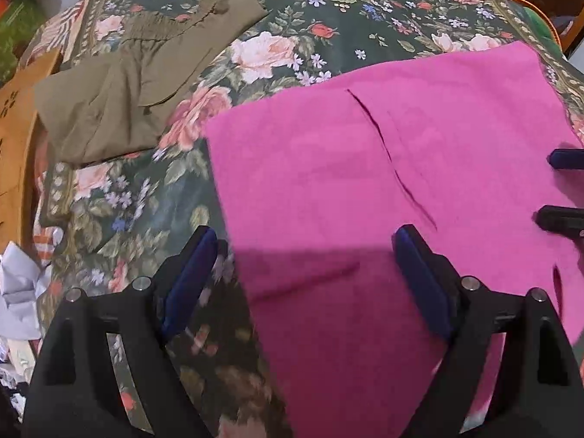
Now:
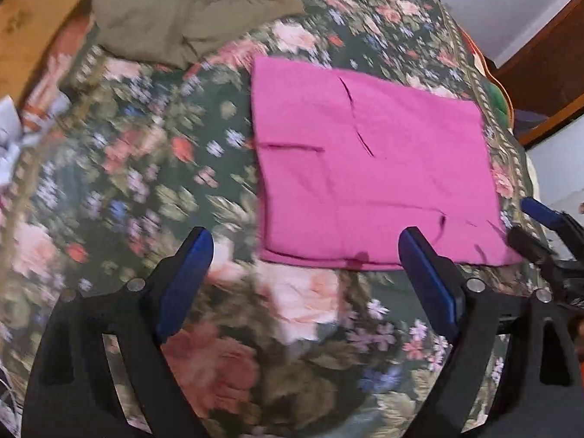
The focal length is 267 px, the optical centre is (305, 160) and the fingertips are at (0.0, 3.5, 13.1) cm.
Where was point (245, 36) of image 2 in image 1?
[198, 83]
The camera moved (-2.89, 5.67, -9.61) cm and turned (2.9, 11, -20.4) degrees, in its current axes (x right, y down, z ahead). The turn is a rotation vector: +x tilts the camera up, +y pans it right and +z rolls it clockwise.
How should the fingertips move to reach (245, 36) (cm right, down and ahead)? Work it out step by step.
Same point in image 1: (198, 83)
Lens distortion: significant, but it mostly cancels in the depth
With the camera's turn undone = (198, 83) rotated by (-2.9, -11, 20.4) degrees = (172, 47)
Parallax in x = 172 - 245 = -73 px
Pixels from centre = 172 - 305 = -133 px
Depth = (focal length * move right - pixels from centre * move ahead) / parallax = (267 * (-2.89) - (-133) * (-9.61)) / (-73) = (-771.63 - 1278.13) / (-73) = -2049.76 / (-73) = 28.1 cm
Right of the camera ~ -6.9 cm
Down from the camera ~ -14.4 cm
From the fingertips = (right, down, depth) - fingertips = (-6.9, -14.4, 28.1) - (0.0, 3.5, 13.1) = (-6.9, -17.9, 15.0) cm
Is that point where the fingertips would close? no
